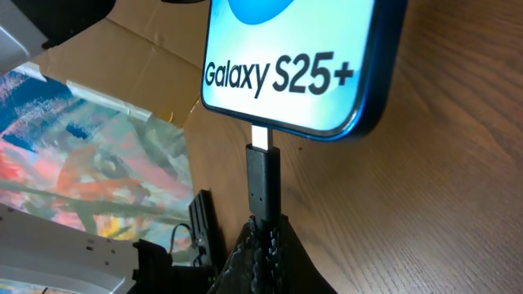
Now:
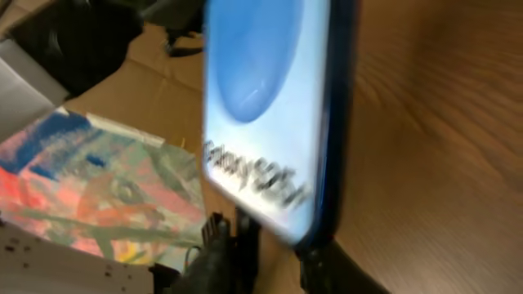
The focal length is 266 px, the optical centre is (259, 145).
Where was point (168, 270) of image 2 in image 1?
[153, 246]
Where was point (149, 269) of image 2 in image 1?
[133, 244]
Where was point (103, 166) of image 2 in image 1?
[85, 138]
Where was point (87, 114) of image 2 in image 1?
[68, 82]
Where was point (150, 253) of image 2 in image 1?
[135, 229]
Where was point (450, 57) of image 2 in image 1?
[466, 33]
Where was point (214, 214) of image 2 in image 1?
[202, 191]
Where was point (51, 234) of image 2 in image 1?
[29, 207]
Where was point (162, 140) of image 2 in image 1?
[148, 114]
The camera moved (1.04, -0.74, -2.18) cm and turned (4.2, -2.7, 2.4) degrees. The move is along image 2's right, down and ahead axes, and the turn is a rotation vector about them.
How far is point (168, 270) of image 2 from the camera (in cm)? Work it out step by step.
Match in image 1: (153, 246)
Lens distortion: small
With the camera's turn undone = (153, 246) rotated by (-4.2, 2.7, -2.4) degrees = (169, 271)
Disparity in x = 169 − 168 = 1 px, too small to triangulate
Estimated depth ≈ 39.3 cm
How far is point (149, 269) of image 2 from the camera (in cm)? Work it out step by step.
Match in image 1: (133, 244)
Lens distortion: small
With the camera's turn undone = (133, 244) rotated by (-4.2, 2.7, -2.4) degrees = (149, 270)
Disparity in y = 270 − 269 = 1 px, too small to triangulate
Estimated depth ≈ 37.8 cm
